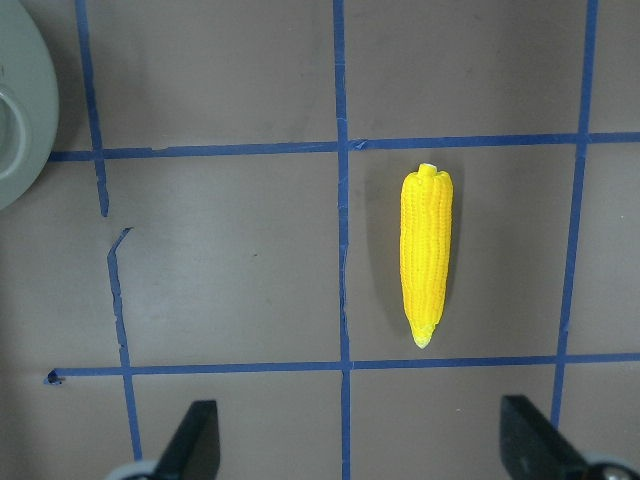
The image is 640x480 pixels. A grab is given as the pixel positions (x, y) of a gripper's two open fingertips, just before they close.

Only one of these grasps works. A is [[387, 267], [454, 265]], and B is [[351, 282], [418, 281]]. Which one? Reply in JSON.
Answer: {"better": "A", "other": "finger_hits_object"}

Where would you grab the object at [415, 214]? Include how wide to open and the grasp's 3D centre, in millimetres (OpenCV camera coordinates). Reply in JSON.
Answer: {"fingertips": [[387, 259], [454, 258]], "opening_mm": 68, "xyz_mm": [101, 18, 470]}

